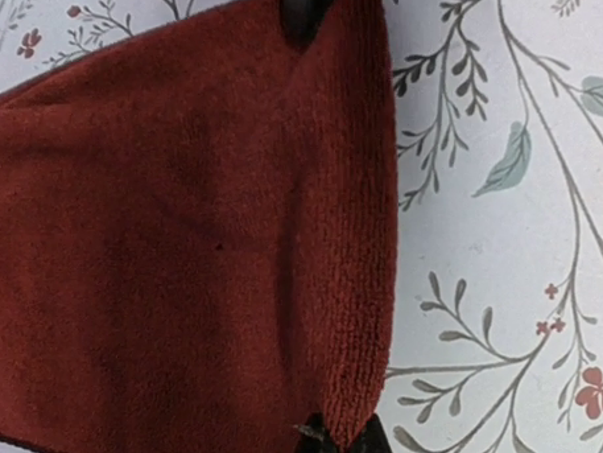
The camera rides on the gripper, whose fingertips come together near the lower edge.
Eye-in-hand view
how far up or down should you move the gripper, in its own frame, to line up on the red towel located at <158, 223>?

The up/down move of the end effector in its own frame that lines it up with the red towel located at <158, 223> is 0.024 meters up.

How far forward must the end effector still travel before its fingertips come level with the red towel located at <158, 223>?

The red towel located at <158, 223> is 0.054 meters ahead.

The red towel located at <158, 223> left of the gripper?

yes

